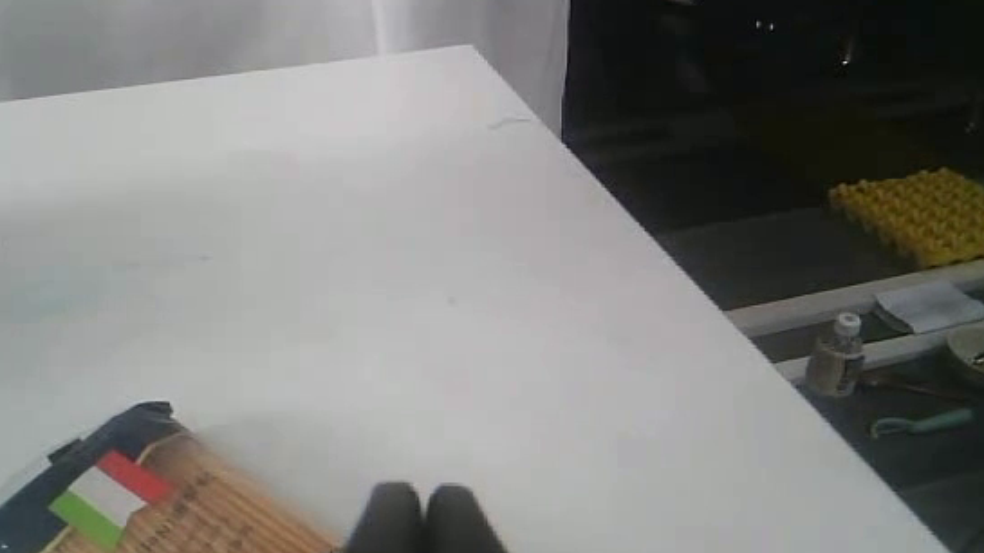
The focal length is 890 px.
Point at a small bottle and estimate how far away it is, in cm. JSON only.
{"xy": [838, 353], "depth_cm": 101.8}
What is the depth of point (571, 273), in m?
0.470
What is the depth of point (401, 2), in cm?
73.0
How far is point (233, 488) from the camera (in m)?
0.319
